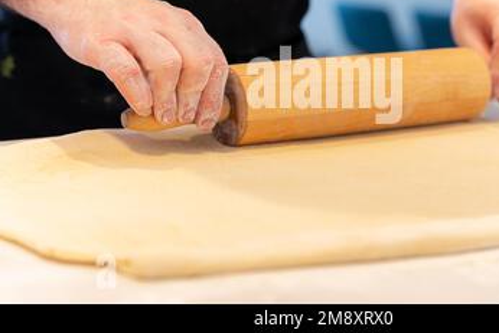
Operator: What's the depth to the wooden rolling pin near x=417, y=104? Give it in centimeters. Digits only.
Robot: 123.2
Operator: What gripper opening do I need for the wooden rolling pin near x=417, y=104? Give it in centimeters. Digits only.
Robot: 6.4
